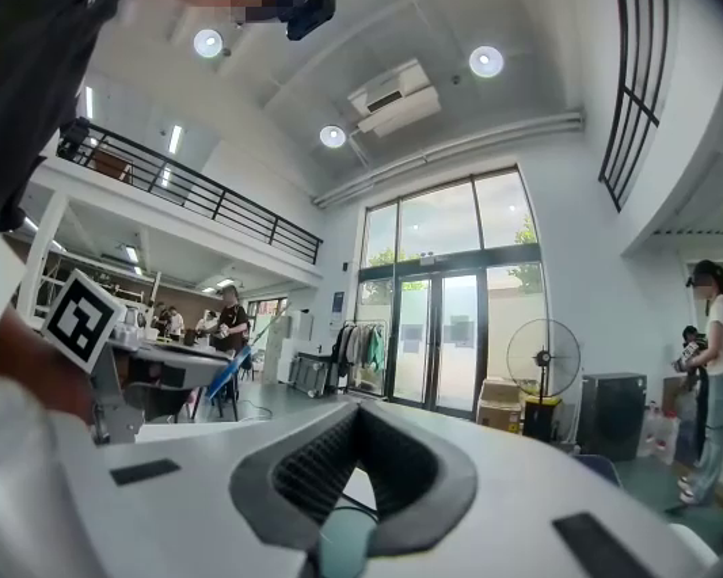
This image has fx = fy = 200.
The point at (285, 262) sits 4.44 m from the camera.
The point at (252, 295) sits 7.00 m from the camera.
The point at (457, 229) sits 3.81 m from the camera.
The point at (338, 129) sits 3.65 m from the camera.
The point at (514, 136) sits 2.86 m from the camera.
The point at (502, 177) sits 3.48 m from the camera.
